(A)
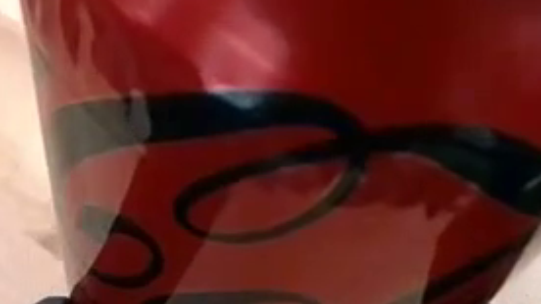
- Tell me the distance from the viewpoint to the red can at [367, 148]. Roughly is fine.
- 0.05m
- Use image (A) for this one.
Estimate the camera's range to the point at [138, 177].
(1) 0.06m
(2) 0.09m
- 1
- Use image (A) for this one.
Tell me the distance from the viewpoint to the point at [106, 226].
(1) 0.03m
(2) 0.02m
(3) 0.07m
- 3
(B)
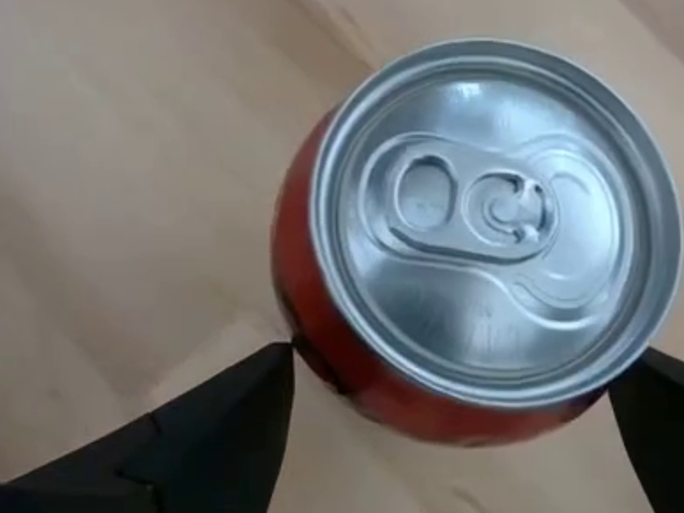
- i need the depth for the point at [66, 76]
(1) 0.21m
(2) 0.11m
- 1
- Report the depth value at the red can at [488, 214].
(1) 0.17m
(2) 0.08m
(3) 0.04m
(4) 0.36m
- 2
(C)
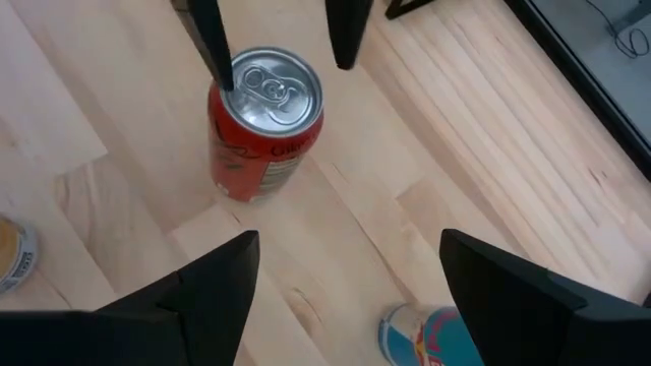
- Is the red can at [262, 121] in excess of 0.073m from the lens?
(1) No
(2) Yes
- 2
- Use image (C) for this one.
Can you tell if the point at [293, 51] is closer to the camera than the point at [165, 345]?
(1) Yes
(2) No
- 2
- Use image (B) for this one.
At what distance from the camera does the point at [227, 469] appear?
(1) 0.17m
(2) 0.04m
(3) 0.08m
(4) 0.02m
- 3
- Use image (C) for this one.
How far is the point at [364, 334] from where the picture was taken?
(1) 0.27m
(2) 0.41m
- 1
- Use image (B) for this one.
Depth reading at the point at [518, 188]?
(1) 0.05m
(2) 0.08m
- 2
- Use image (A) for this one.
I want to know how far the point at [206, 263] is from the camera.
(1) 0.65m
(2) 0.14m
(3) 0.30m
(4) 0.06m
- 4
